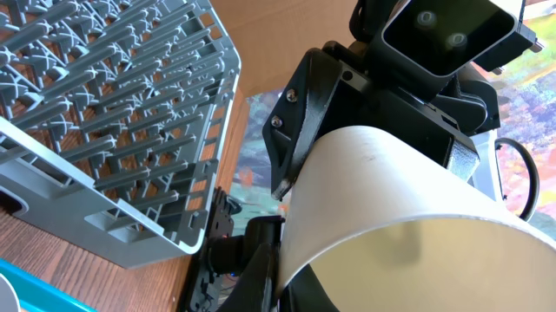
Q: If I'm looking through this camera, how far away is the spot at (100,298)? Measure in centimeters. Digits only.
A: 33.0
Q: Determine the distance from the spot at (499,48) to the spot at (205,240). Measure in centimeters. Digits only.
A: 47.5
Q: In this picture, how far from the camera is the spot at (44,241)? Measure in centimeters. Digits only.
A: 29.2
